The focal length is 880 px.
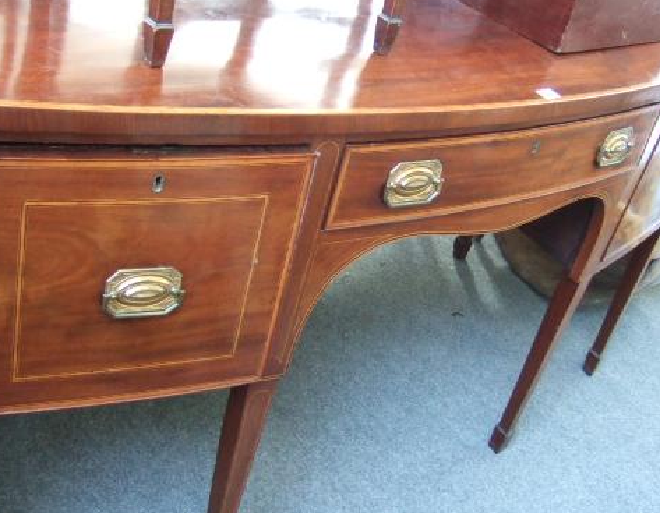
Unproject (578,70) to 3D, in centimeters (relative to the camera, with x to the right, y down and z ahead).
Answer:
(30, -22, 106)

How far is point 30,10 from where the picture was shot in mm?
793

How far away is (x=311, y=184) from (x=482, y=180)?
24 cm

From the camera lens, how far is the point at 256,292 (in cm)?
87

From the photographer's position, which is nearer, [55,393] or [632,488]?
[55,393]

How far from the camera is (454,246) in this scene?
2.04 m

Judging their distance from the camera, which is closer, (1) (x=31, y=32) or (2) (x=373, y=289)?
(1) (x=31, y=32)

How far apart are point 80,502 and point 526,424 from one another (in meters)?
0.80

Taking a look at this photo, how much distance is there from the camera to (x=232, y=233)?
809 millimetres

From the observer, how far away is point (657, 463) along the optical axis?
1.61 metres

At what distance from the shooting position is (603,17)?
1.12 m

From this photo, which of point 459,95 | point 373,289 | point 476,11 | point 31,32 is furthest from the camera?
point 373,289

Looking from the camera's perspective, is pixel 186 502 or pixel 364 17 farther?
pixel 186 502

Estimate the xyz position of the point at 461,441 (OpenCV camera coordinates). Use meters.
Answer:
(0.23, 0.32, 1.54)

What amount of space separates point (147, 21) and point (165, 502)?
0.77 m

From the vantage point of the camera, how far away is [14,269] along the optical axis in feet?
2.38

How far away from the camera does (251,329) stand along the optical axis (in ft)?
2.97

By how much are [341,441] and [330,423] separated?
4cm

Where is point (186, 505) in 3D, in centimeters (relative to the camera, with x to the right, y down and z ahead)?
(-21, 36, 128)

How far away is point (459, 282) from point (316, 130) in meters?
1.23

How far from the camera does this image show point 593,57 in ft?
3.68

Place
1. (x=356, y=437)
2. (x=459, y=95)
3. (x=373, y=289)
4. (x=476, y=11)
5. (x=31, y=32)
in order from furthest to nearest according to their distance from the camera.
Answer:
(x=373, y=289), (x=356, y=437), (x=476, y=11), (x=459, y=95), (x=31, y=32)

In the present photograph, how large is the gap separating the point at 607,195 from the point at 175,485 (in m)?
0.75
